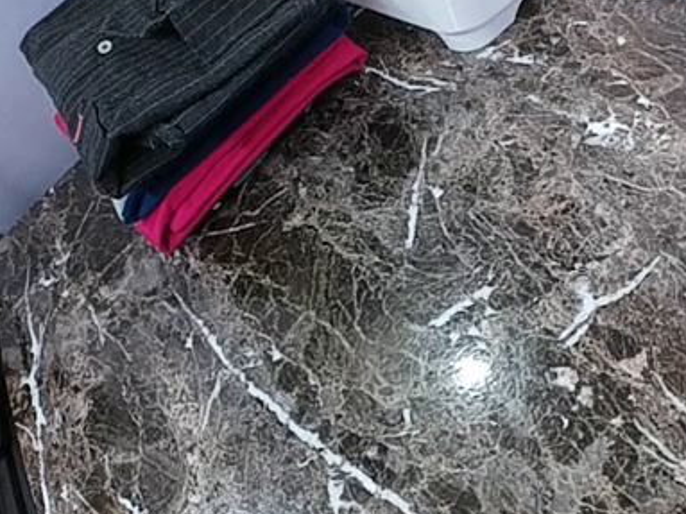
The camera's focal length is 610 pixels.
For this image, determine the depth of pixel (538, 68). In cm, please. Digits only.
39.4

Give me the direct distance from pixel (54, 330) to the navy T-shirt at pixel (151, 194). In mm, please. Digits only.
155

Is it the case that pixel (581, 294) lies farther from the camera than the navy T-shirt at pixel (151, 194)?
no

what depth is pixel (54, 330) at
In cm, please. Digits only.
47.0

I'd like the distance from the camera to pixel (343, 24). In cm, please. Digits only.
42.7

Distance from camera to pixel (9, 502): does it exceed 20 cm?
yes

